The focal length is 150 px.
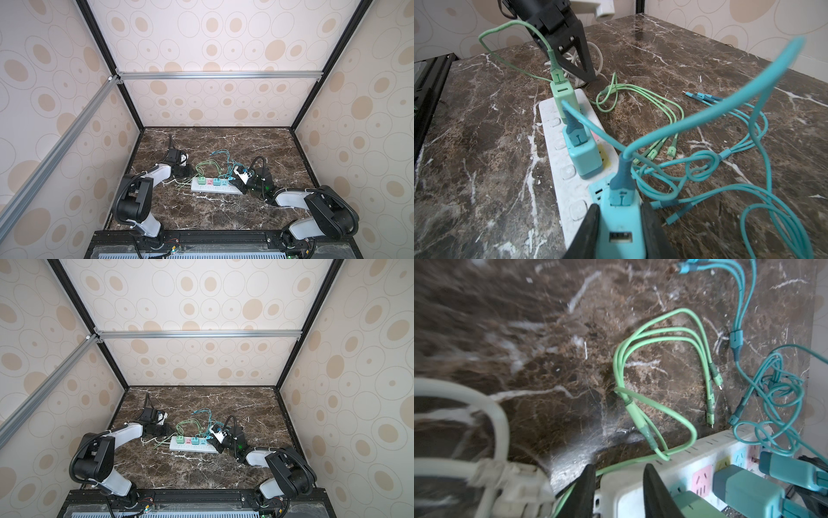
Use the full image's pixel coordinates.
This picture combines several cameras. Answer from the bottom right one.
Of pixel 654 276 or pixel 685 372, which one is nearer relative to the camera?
pixel 654 276

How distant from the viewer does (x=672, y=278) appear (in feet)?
0.51

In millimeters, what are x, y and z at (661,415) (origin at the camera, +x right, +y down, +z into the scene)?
(44, 27, 162)

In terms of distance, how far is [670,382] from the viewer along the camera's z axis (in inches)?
6.52

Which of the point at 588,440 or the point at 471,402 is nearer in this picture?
the point at 471,402

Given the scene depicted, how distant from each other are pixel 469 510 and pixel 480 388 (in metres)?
0.07

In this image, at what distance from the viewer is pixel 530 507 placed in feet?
0.27

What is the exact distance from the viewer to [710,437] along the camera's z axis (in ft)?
0.65

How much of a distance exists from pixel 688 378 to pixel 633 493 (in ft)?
0.43

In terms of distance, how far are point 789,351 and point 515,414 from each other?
56.0 centimetres

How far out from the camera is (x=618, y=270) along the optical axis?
12.4 cm

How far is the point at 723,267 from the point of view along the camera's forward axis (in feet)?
0.63

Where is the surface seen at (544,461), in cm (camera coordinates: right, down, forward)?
(-5.5, 4.9, 10.6)

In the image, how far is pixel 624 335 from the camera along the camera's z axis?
0.432 ft

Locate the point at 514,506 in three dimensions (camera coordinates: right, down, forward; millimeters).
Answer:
(-56, 58, 78)

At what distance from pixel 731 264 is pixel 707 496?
277 mm

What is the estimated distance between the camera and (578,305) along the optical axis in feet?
0.36

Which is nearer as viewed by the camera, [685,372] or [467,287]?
[467,287]

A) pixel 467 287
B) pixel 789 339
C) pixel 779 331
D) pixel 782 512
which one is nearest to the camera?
pixel 467 287

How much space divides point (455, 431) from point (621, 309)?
0.14m

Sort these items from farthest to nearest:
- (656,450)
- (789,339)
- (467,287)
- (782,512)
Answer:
(789,339) → (782,512) → (656,450) → (467,287)

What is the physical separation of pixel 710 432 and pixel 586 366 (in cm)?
19.9

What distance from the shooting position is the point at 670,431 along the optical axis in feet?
0.56
